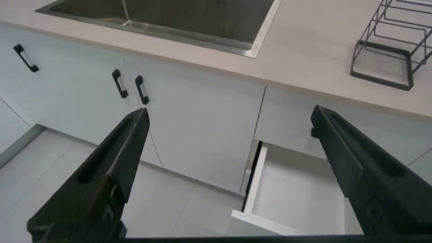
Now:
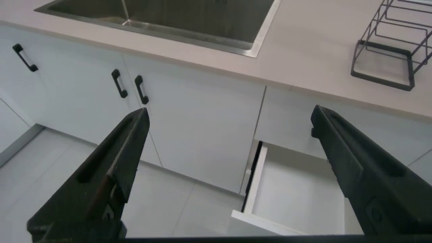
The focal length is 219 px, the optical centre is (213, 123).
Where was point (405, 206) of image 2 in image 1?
on the gripper
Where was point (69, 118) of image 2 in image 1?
[69, 118]
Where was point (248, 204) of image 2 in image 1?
[248, 204]
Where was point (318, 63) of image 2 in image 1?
[317, 63]
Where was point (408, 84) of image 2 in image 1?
[406, 83]
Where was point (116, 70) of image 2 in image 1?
[116, 70]
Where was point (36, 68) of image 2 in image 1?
[36, 68]
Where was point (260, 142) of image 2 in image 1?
[260, 142]
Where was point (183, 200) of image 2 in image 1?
[183, 200]
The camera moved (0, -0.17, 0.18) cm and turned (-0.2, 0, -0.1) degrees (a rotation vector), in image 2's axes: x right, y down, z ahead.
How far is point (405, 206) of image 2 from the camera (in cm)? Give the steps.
Same point in image 1: it moves with the camera, so can't triangulate
Depth ≈ 6.5 cm
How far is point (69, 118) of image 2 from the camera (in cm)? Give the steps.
Same point in image 1: (69, 118)
Lens distortion: small
With the camera's turn undone = (69, 118) rotated by (0.2, 0, 0.1) degrees = (69, 117)
Shift in y = 117 - 118 = -1 px, too small to triangulate
Depth ≈ 95.7 cm
